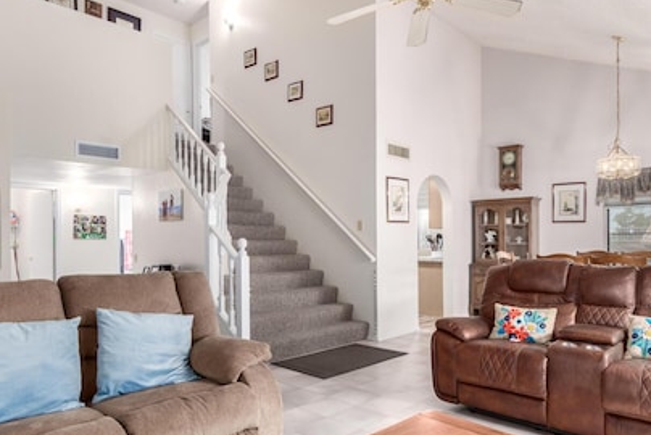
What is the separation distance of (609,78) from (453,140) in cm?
208

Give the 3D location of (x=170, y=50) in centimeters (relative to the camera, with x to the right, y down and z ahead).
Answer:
(-197, -213, 674)

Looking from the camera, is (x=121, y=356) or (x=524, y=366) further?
(x=524, y=366)

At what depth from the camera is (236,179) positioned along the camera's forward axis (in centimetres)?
743

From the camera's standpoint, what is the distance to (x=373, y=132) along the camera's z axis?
5745mm

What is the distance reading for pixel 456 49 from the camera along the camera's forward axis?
277 inches

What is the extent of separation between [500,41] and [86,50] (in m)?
5.08

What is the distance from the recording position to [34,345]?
7.36 ft

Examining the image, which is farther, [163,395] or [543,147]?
[543,147]

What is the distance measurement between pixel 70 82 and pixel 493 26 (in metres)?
4.86

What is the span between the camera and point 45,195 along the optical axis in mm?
7379

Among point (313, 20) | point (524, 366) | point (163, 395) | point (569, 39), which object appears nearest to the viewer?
point (163, 395)

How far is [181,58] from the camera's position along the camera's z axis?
9466mm

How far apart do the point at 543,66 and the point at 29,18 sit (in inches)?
242

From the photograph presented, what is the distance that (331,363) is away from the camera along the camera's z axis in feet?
15.8

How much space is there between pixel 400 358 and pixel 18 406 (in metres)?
3.54

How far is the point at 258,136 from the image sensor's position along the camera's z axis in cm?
718

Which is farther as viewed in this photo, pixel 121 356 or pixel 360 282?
pixel 360 282

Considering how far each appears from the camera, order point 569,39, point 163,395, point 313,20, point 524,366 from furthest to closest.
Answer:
point 313,20, point 569,39, point 524,366, point 163,395

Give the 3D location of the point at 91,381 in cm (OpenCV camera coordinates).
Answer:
(-114, 80, 254)

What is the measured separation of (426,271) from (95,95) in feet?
16.5

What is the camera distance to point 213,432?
2.23 metres

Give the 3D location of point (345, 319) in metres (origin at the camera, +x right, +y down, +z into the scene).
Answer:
(0.25, 1.22, 5.97)
